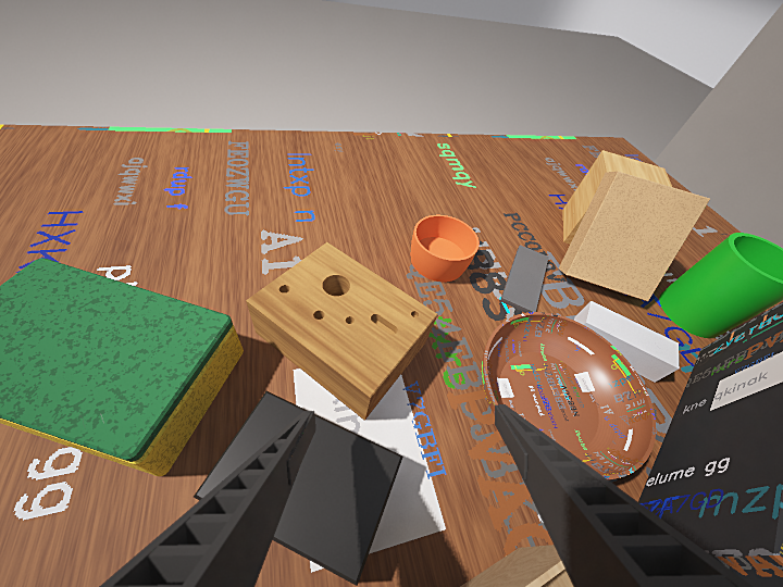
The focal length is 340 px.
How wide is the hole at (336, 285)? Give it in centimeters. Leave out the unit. 1.5
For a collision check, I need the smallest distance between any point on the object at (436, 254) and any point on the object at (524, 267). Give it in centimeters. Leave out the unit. 2.9
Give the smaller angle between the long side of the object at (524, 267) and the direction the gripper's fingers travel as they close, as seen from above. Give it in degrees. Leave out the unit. 64
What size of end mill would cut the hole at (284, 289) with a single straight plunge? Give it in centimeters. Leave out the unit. 0.5
